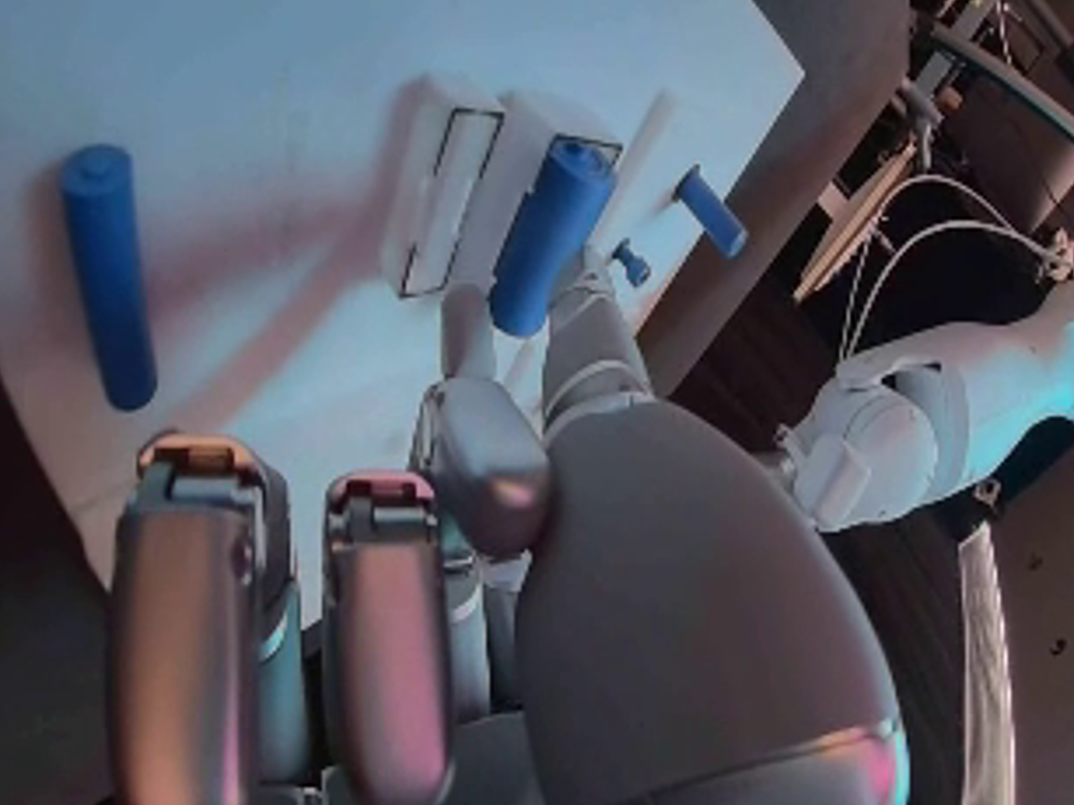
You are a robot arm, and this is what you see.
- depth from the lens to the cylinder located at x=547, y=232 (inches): 5.9
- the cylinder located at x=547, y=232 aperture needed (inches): 0.9
